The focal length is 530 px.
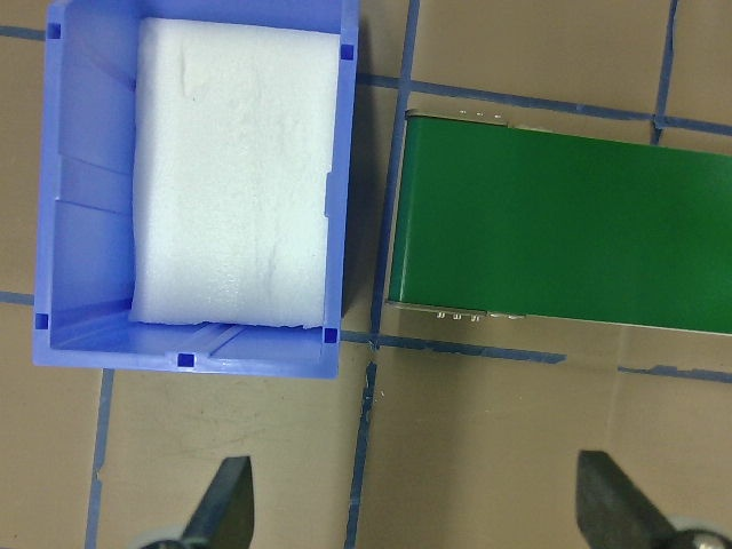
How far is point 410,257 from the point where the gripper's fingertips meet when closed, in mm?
274

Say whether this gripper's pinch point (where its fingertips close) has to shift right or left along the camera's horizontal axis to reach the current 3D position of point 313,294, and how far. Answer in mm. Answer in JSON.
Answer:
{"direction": "left", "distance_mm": 60}

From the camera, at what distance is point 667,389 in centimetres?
51.5

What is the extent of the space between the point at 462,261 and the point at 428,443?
0.189 m

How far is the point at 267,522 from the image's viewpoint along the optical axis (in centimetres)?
49.9

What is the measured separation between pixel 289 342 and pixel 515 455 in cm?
25.2

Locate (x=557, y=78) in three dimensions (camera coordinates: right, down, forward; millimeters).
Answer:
(177, -186, 497)

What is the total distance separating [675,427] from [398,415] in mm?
273

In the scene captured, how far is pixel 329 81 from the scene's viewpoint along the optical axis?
0.456 meters

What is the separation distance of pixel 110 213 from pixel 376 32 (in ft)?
0.925

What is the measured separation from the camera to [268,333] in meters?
0.442

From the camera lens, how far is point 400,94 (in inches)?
19.28

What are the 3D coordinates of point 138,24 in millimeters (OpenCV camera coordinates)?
(-195, -214, 448)

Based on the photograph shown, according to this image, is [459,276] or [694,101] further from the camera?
[694,101]

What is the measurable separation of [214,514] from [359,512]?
42.5 cm

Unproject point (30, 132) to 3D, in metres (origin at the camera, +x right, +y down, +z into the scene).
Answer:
(-0.303, -0.129, 0.473)

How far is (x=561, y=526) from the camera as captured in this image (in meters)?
0.515

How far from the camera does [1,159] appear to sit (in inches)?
18.60

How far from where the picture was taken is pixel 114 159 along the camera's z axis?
42.2 cm

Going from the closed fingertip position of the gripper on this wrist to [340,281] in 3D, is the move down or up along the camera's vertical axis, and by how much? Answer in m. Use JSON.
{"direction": "up", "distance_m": 0.054}

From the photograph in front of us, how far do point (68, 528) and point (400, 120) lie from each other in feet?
1.601

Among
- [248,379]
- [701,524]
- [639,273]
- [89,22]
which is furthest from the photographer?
[701,524]

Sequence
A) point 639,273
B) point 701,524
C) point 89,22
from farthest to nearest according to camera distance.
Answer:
point 701,524
point 639,273
point 89,22

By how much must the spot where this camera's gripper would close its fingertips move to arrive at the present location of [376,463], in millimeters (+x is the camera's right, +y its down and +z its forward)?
(-5, 120, 342)

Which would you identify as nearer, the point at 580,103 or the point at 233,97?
the point at 233,97

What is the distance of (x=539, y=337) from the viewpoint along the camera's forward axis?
50.6 centimetres

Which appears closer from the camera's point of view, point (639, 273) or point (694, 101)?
point (639, 273)
